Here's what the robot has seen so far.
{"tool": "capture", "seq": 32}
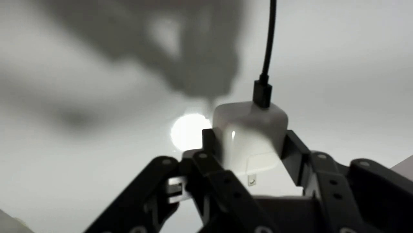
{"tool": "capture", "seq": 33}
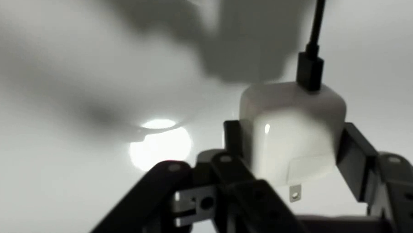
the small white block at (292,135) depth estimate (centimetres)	14
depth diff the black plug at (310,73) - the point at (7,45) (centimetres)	-3
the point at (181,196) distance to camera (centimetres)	11
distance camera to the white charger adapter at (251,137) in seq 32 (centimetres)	15
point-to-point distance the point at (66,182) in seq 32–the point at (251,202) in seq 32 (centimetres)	19
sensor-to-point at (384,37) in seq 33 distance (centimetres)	22
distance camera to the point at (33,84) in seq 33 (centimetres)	19
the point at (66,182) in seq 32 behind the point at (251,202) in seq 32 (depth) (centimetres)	13
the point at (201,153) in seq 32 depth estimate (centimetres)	13
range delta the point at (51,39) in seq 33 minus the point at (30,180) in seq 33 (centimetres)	-3
